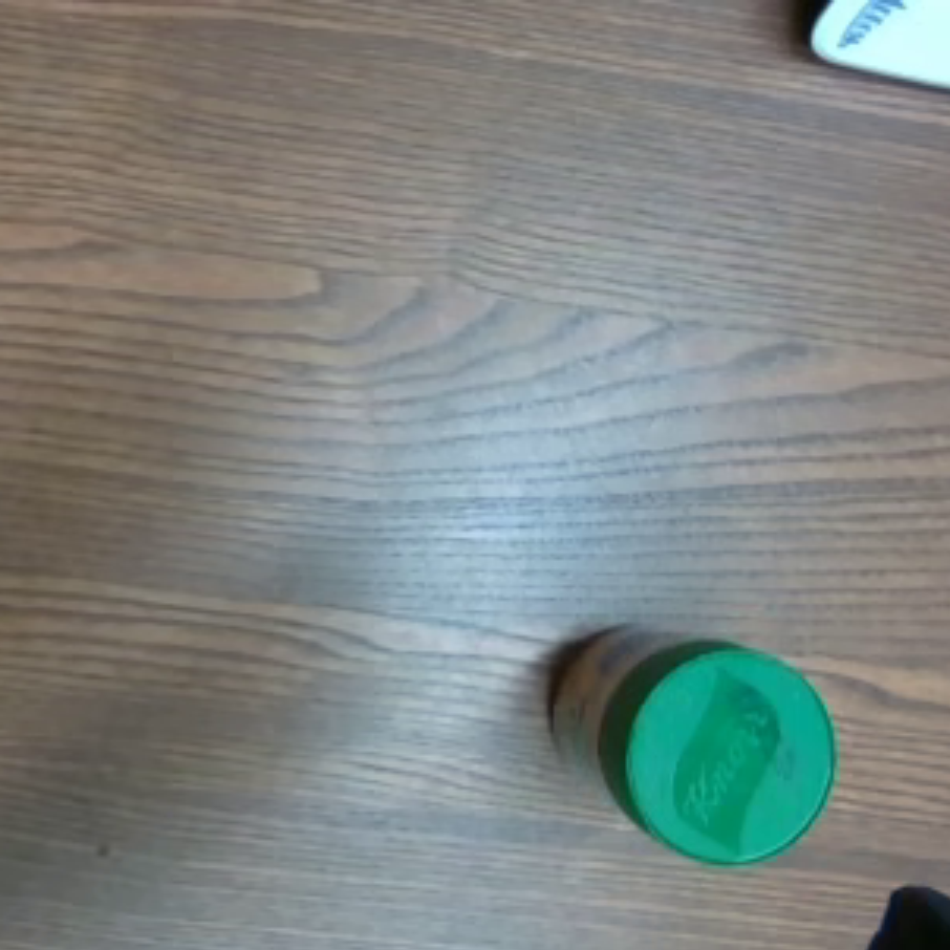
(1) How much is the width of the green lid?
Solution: approx. 6.4 cm
